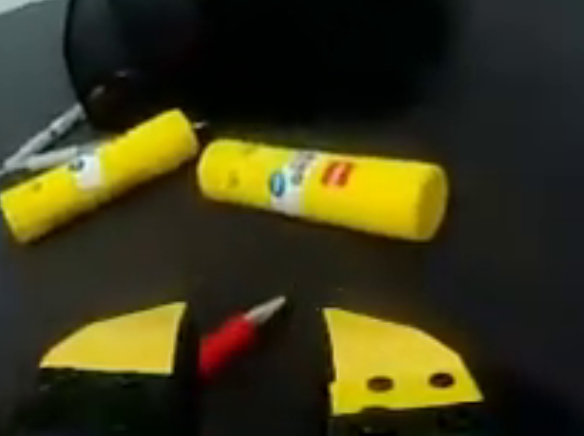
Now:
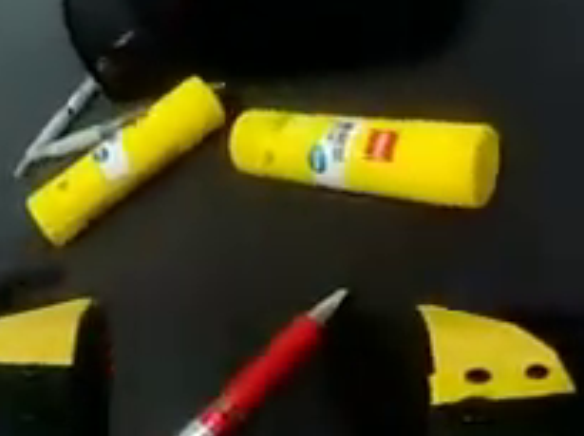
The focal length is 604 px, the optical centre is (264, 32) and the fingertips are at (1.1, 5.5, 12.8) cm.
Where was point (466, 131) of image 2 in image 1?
[416, 169]
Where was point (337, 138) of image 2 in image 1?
[298, 166]
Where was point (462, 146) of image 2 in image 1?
[411, 182]
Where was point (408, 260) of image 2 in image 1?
[351, 282]
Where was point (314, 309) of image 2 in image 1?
[250, 312]
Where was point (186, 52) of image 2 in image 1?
[173, 91]
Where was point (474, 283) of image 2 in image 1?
[411, 308]
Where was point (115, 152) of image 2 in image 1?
[90, 164]
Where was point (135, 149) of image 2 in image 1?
[110, 163]
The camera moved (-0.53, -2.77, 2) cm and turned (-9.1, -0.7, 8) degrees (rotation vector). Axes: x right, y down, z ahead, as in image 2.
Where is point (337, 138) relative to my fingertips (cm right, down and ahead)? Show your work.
In image 1: (298, 166)
Lens distortion: small
Without the rotation = (298, 166) rotated by (9.1, 0.7, -8) degrees = (316, 62)
Parallax in y = 62 - 138 = -76 px
Pixels from centre = 62 - 32 = 30 px
Depth = (focal length * move down - pixels from centre * move ahead) / parallax = (604 * (-2.77) - 30 * 2) / (-76) = (-1673.08 - 60) / (-76) = -1733.08 / (-76) = 22.8 cm
Right of the camera = (x - centre x) * depth / focal length = (337 - 264) * 22.8 / 604 = 2.8 cm
Down from the camera = (y - centre y) * depth / focal length = (138 - 32) * 22.8 / 604 = 4.0 cm
Offset = (right, down, depth) - fingertips = (2.8, 4.0, 22.8) - (1.1, 5.5, 12.8) = (1.7, -1.5, 10.0) cm
Would the fingertips close on that exact spot? no
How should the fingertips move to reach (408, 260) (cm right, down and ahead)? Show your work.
In image 1: (351, 282)
Lens distortion: noticeable, but triangulation still works here
Without the rotation = (351, 282) rotated by (9.1, 0.7, -8) degrees = (380, 162)
Parallax in y = 162 - 260 = -98 px
Pixels from centre = 162 - 32 = 130 px
Depth = (focal length * move down - pixels from centre * move ahead) / parallax = (604 * (-2.77) - 130 * 2) / (-98) = (-1673.08 - 260) / (-98) = -1933.08 / (-98) = 19.7 cm
Right of the camera ≈ 5.1 cm
Down from the camera ≈ 8.0 cm
Offset = (right, down, depth) - fingertips = (5.1, 8.0, 19.7) - (1.1, 5.5, 12.8) = (4.0, 2.5, 6.9) cm
Would the fingertips close on that exact spot? no
